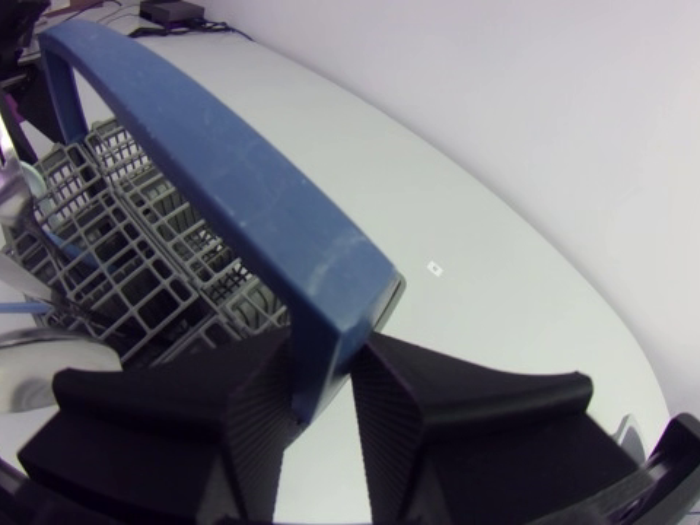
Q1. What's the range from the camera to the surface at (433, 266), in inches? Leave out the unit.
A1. 14.9

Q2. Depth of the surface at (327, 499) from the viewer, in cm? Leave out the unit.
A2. 19.9

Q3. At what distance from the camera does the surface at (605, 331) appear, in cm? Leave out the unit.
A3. 42.9

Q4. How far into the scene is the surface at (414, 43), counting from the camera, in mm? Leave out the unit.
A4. 495

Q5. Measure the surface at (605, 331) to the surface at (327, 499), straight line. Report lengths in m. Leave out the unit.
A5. 0.507

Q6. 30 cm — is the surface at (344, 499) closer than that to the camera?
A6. yep

